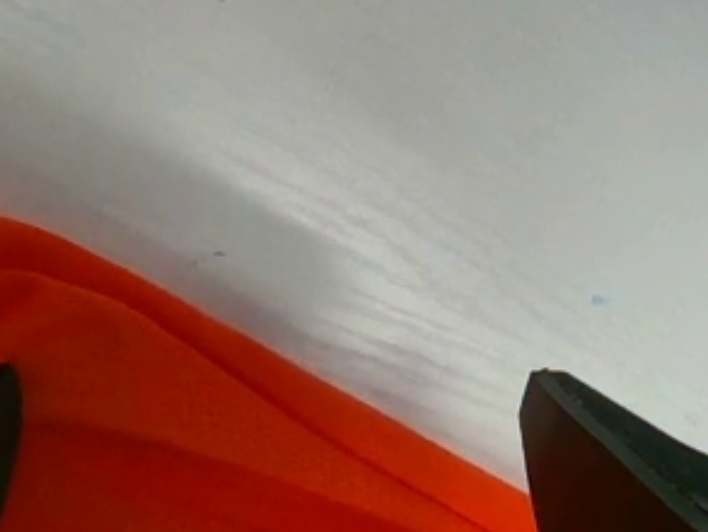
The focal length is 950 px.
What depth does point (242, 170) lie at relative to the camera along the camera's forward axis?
0.520ft

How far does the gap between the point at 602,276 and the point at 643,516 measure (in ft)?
0.355

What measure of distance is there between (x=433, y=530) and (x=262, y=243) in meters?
0.067

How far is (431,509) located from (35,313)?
86 millimetres

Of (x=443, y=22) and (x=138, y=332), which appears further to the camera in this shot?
(x=443, y=22)

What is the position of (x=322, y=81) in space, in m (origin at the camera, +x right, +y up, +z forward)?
(-0.006, 0.031, 0.162)

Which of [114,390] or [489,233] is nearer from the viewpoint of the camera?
[114,390]

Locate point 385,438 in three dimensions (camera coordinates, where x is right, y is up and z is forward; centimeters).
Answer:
(0.6, -3.2, 17.7)

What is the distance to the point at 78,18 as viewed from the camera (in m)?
0.141

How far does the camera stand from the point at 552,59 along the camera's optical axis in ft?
0.601

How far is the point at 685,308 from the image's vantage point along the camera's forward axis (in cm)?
21.5

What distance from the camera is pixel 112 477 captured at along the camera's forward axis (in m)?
0.154

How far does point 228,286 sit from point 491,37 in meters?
0.067

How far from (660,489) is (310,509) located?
0.087 m

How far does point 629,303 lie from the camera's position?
206mm

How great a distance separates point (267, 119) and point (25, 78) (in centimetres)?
4.0

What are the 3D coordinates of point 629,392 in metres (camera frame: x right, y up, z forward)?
(0.061, -0.028, 0.212)

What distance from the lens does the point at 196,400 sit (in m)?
0.154

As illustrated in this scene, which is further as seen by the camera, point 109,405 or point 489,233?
point 489,233

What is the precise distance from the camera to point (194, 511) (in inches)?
6.39

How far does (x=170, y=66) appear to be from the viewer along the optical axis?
5.88 inches
